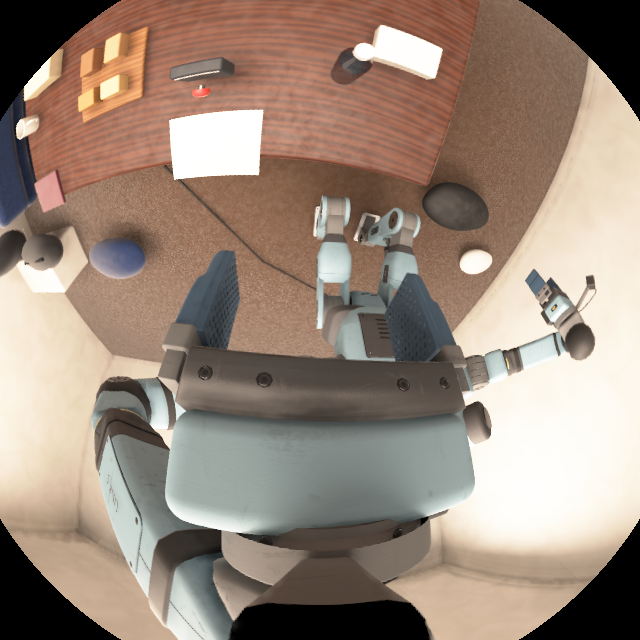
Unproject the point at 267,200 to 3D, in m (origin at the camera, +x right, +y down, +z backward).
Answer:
(-0.332, -0.755, -1.273)

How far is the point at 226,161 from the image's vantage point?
0.503 metres

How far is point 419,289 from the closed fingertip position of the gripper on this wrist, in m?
0.056

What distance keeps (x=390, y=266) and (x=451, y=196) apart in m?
0.647

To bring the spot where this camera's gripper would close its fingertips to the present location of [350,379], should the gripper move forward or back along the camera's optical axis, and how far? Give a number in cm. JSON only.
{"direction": "back", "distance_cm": 6.3}

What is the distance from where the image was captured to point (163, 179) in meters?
1.029

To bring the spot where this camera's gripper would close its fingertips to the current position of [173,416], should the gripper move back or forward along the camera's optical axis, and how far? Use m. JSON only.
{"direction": "forward", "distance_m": 0.162}

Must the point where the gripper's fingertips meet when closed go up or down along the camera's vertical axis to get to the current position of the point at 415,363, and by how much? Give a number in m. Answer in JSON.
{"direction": "down", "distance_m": 0.035}

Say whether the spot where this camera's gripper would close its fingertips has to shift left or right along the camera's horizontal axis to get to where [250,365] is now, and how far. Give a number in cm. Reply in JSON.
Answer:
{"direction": "left", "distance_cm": 2.0}

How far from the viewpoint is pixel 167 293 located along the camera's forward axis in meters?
1.805

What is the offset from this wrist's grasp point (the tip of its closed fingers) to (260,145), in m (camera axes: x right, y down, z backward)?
(-0.164, -0.461, -0.353)

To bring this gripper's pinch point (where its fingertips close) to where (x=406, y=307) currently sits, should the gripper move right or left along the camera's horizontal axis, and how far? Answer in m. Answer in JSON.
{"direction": "right", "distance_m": 0.049}

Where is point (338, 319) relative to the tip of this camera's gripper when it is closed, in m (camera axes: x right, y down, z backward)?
(0.072, 0.018, -0.746)

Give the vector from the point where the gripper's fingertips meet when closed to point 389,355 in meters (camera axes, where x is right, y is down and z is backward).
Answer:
(0.174, 0.109, -0.414)

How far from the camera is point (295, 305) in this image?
2041 millimetres

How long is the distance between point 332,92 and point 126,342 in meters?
3.570

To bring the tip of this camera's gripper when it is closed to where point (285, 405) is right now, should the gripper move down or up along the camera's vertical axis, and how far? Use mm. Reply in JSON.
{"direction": "down", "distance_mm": 43}

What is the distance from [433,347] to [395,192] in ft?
4.900

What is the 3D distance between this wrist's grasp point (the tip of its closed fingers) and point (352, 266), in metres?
1.665

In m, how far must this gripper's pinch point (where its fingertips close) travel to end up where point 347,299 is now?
0.812
